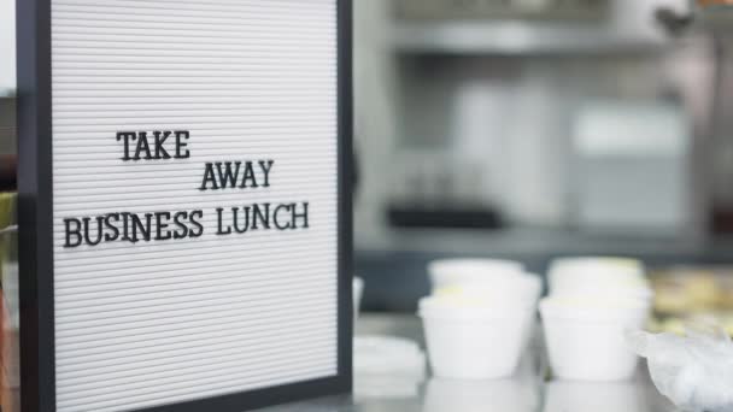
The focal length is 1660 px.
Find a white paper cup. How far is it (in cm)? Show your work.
Location: (474, 339)
Endpoints: (426, 337), (526, 340)
Size in pixels = √((526 − 426)² + (340 − 337)²) = 100 px
Physical size ≈ 9.8 cm
Distance = focal length × physical size ÷ size in pixels = 1660 × 9.8 ÷ 100 = 162.7 cm
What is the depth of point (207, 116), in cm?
149.3
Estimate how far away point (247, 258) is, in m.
1.52
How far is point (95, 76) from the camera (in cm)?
143.0
